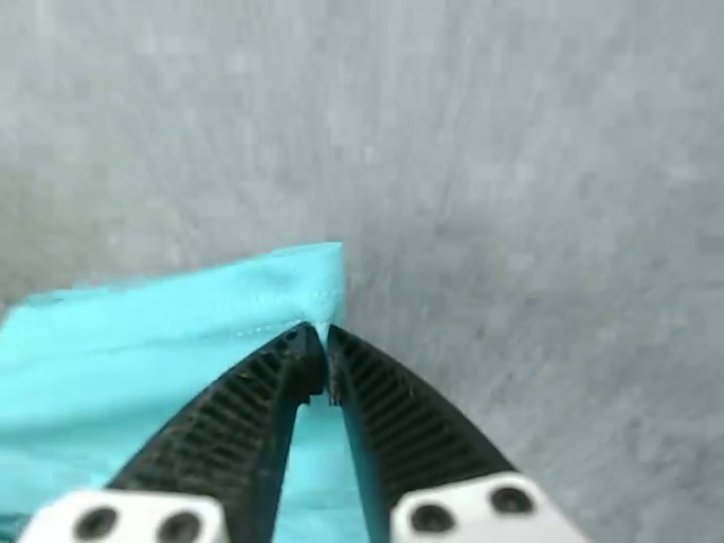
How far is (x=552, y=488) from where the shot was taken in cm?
19.3

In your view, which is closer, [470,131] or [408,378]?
[408,378]

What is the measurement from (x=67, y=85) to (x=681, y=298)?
0.827 ft

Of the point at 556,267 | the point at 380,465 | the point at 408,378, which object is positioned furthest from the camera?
the point at 556,267

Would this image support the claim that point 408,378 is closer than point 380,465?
No

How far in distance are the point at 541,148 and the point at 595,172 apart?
0.022 meters

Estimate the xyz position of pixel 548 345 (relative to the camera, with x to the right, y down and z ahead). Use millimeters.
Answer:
(73, 31, 195)

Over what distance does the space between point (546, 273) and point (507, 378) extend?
0.043 m

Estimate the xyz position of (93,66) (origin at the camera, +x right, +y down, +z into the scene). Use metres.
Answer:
(-0.104, -0.079, 0.205)

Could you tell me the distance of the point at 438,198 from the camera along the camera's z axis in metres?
0.198

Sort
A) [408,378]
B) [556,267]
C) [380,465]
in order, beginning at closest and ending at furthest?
1. [380,465]
2. [408,378]
3. [556,267]

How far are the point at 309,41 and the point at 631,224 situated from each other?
5.63 inches

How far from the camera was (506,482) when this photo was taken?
8.0cm

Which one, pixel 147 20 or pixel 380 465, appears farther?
pixel 147 20

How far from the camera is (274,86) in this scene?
0.202 meters

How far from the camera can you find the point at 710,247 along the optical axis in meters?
0.196

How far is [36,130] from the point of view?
20.4 centimetres

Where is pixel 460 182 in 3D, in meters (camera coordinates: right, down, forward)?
(0.041, -0.032, 0.198)

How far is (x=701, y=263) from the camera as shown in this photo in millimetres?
196

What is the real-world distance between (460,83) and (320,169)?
64 millimetres

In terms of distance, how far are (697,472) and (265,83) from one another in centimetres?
22.2

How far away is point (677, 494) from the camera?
0.193 m

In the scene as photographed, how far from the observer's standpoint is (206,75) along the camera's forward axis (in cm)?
20.3
